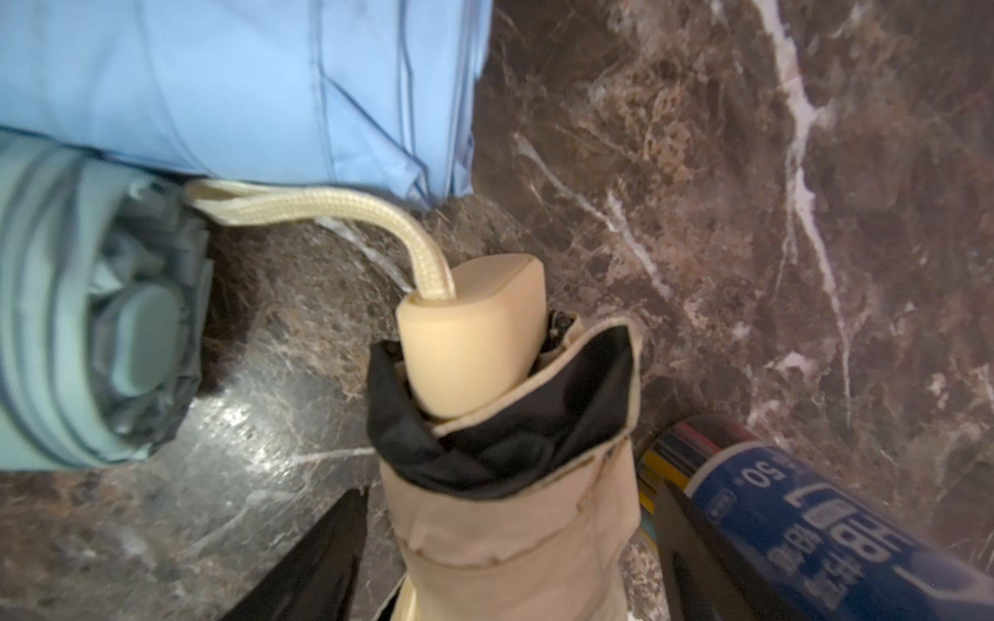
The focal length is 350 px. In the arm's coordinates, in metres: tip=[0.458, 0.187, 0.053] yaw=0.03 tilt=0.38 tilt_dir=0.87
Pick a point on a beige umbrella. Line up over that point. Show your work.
Beige umbrella: pixel (483, 349)
Where the gripper would land: (511, 513)
Error right in the image ≈ -0.012 m
Error up in the image ≈ 0.047 m
Image right, in the arm's axes = (cos(yaw), sin(yaw)) = (cos(0.03), sin(0.03)) = (1.000, 0.030)
Image up, in the arm's axes = (-sin(yaw), cos(yaw)) = (-0.030, 1.000)
Move = error right * image right + error up * image up = -0.012 * (1.000, 0.030) + 0.047 * (-0.030, 1.000) = (-0.013, 0.047) m
Target = tip + move = (0.458, 0.187) + (-0.013, 0.047) = (0.445, 0.234) m
Length of the move = sqrt((-0.013)^2 + 0.047^2) = 0.049 m
Lined up to begin with (within 0.02 m)? 0.049 >= 0.02, so no
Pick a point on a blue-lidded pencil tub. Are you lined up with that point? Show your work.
Blue-lidded pencil tub: pixel (807, 515)
Where the gripper would land: (511, 513)
Error right in the image ≈ 0.086 m
Error up in the image ≈ -0.005 m
Image right, in the arm's axes = (cos(yaw), sin(yaw)) = (cos(0.03), sin(0.03)) = (1.000, 0.030)
Image up, in the arm's axes = (-sin(yaw), cos(yaw)) = (-0.030, 1.000)
Move = error right * image right + error up * image up = 0.086 * (1.000, 0.030) + (-0.005) * (-0.030, 1.000) = (0.086, -0.002) m
Target = tip + move = (0.458, 0.187) + (0.086, -0.002) = (0.544, 0.185) m
Length of the move = sqrt(0.086^2 + (-0.002)^2) = 0.086 m
Lined up (within 0.02 m)? 0.086 >= 0.02, so no
